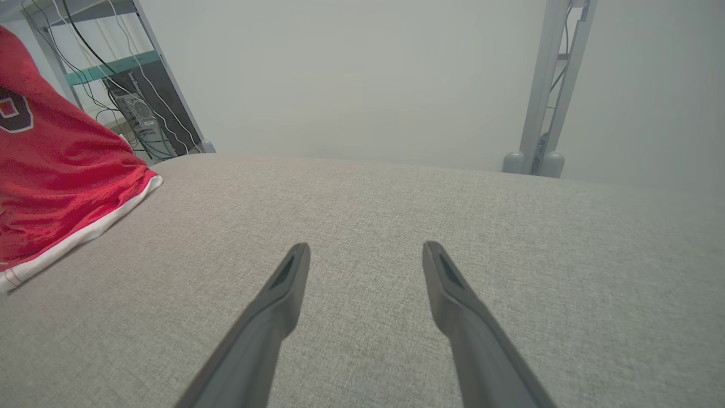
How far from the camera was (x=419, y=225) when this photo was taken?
0.757 ft

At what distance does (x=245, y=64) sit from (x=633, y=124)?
855mm

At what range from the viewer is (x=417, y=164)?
0.696 meters

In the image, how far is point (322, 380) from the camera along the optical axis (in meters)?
0.144

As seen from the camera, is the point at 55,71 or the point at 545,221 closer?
the point at 545,221

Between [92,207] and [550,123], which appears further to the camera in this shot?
[550,123]

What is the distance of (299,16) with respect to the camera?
591mm

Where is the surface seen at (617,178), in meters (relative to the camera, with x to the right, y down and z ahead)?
(0.506, -0.095, 0.539)

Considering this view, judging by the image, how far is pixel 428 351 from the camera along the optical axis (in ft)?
0.482

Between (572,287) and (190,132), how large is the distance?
5.086ft

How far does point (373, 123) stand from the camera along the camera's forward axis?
679mm

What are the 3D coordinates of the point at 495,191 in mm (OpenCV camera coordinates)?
(126, -33, 264)

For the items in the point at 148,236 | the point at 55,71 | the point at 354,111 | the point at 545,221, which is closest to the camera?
the point at 545,221

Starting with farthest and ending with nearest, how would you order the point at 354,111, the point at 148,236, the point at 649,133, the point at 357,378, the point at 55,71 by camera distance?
the point at 55,71 → the point at 354,111 → the point at 649,133 → the point at 148,236 → the point at 357,378

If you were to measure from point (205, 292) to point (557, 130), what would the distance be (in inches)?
25.37

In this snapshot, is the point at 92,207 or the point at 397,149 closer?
the point at 92,207

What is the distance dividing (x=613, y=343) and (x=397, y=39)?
0.595 m

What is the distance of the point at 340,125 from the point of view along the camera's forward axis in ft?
2.362

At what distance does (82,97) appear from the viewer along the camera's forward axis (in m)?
1.131

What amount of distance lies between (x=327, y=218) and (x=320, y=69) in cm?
53.4

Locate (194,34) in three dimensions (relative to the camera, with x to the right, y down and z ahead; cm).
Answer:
(-44.0, -50.0, 71.0)

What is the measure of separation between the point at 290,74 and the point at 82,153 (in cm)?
48.8

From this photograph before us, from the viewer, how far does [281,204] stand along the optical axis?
290 millimetres
